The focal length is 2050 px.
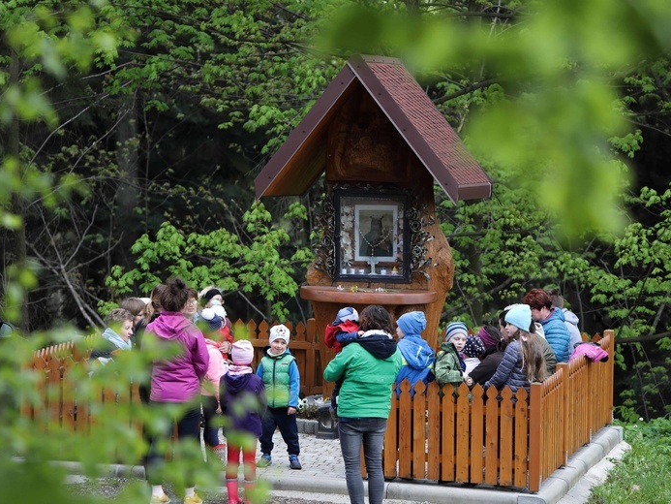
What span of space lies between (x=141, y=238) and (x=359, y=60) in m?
24.5

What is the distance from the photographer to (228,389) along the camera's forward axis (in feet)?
56.1

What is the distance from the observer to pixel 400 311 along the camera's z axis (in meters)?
23.6

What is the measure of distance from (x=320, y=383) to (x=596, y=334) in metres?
3.58

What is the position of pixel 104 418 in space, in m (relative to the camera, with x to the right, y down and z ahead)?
(-0.59, 0.43, 5.28)

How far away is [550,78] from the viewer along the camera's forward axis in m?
4.08

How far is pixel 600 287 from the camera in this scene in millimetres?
30562

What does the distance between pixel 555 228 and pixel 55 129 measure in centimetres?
3105

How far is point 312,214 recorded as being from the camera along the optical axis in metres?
39.7

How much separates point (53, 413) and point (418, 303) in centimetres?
544

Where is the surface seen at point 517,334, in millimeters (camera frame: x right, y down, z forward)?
(1568, 713, 17703)

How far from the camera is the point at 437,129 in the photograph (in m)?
24.1

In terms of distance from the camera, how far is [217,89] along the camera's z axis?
114 feet

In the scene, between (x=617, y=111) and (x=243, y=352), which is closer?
(x=617, y=111)

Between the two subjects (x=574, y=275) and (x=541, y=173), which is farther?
(x=574, y=275)

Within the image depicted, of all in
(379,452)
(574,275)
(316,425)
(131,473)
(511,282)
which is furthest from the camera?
(511,282)

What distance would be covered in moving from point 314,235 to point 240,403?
2467 centimetres

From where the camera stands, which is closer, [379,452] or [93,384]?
[93,384]

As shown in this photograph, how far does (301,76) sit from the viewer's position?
103 feet

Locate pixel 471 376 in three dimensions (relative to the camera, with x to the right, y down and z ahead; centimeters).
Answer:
(120, 110, 1817)

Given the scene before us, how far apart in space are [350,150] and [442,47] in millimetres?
20320

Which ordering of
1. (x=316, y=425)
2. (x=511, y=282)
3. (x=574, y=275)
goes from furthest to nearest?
(x=511, y=282) → (x=574, y=275) → (x=316, y=425)

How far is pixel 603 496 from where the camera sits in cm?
1822
